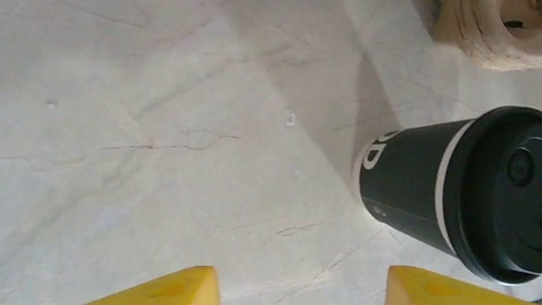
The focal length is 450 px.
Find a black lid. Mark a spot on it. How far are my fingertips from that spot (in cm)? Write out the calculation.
Where the fingertips would meet: pixel (302, 291), depth ≈ 9.3 cm
Black lid: pixel (528, 201), depth ≈ 21.0 cm
Ahead = object depth − fingertip depth = 21.0 − 9.3 = 11.7 cm
Right of the fingertips ≈ 10.7 cm
Down from the fingertips ≈ 0.3 cm
Total distance = √(ahead² + right² + down²) = √(11.7² + 10.7² + 0.3²) = 15.9 cm
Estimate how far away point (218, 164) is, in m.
0.270
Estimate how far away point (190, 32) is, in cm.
26.5
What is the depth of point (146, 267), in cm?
25.0
